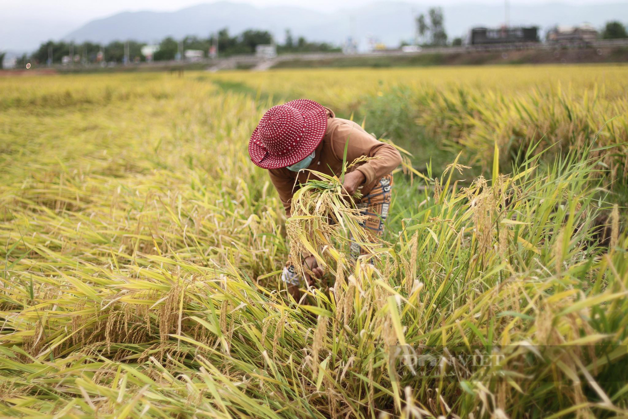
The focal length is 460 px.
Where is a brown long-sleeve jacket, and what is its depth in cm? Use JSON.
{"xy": [334, 158], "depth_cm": 181.0}
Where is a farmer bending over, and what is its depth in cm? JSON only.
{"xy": [322, 153], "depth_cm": 184.2}
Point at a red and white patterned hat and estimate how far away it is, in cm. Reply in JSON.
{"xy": [287, 134], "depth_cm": 164.2}
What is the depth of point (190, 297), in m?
1.526
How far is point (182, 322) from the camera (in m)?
1.535
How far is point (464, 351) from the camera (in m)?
1.191
